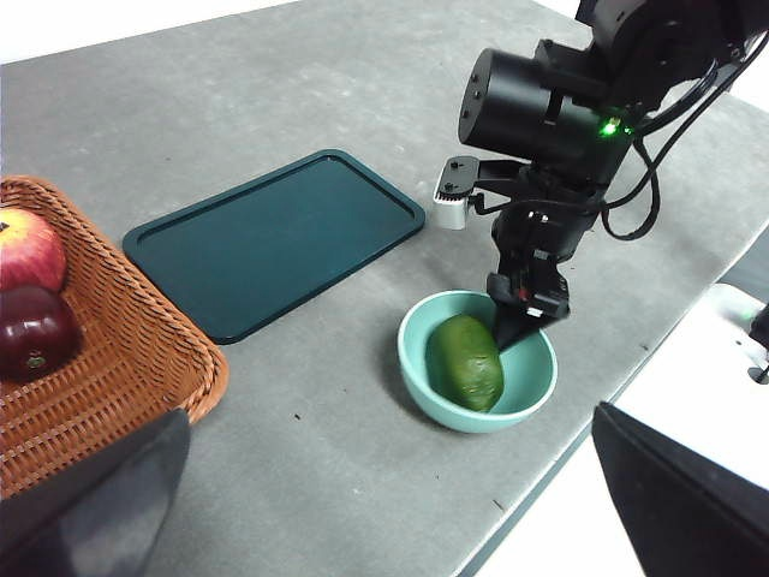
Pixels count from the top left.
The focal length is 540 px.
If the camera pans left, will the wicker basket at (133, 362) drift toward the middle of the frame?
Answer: yes
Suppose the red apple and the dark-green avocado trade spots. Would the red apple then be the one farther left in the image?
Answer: no
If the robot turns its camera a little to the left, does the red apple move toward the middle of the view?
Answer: yes
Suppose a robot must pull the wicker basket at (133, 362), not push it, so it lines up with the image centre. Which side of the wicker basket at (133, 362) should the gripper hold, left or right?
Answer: right
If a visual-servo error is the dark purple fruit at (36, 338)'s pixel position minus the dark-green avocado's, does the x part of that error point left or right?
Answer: left
